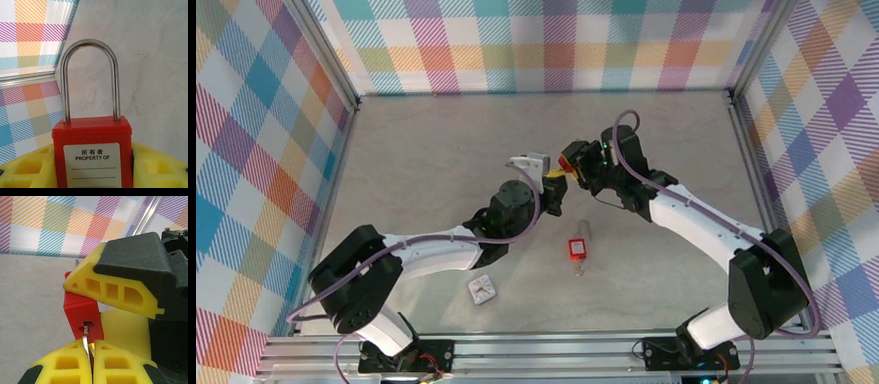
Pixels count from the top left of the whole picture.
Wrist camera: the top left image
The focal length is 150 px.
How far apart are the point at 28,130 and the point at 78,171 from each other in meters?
0.699

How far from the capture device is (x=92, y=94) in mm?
483

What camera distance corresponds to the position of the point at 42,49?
62.2 centimetres

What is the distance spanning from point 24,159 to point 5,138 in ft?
2.285

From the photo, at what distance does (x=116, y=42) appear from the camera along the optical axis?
340 mm

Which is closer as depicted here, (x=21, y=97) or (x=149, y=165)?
(x=149, y=165)

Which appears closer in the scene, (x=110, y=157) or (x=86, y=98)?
(x=110, y=157)

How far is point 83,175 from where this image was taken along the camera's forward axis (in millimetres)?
78

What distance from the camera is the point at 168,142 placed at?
272mm

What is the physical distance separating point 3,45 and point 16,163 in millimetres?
580

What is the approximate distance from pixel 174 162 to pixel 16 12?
0.521 m

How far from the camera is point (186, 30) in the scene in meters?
0.212

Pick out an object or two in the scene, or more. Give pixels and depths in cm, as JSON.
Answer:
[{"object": "red padlock", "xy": [92, 134], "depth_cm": 7.5}]

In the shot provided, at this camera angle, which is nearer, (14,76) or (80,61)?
(80,61)

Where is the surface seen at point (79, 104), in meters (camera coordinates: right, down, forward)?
(-0.054, 0.039, 0.583)

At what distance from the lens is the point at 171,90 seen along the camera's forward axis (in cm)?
25.0

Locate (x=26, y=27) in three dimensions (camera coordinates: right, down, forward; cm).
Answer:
(-22.0, -21.6, 49.7)

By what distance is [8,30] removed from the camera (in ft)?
1.575
